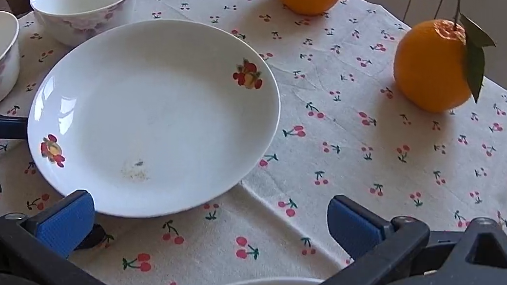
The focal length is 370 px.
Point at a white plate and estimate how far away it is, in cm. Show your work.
Location: (154, 117)
Edge pixels: (28, 146), (278, 90)
Size in the image = √((278 - 28)² + (146 - 90)²) = 256 px
True size ≈ 18.1 cm
Distance = focal length · true size / size in the image = 370 · 18.1 / 256 = 26.2 cm
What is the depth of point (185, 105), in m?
0.295
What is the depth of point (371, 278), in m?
0.062
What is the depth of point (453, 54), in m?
0.240
